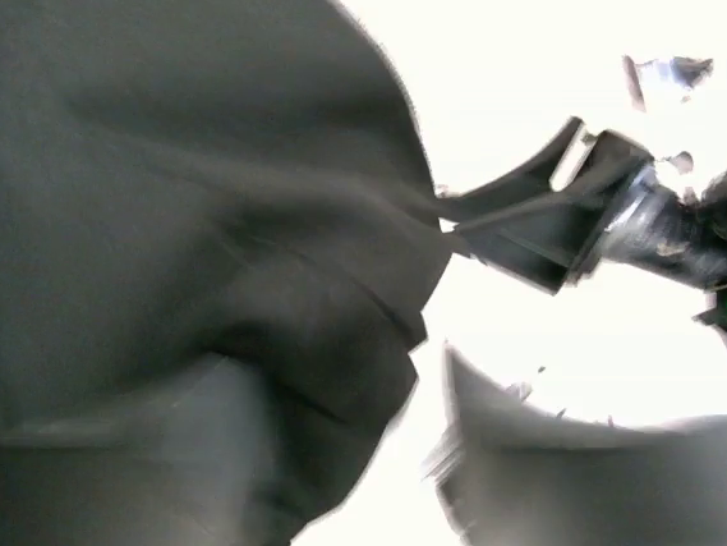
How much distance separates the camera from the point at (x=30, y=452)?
2.3 inches

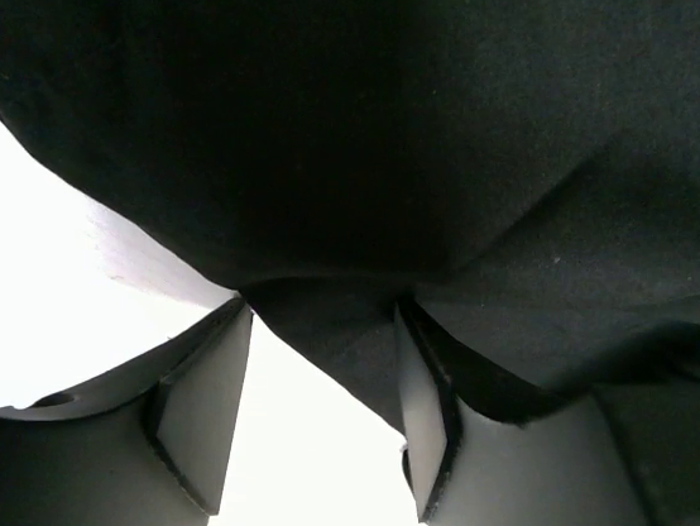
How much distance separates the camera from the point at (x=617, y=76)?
3.8 inches

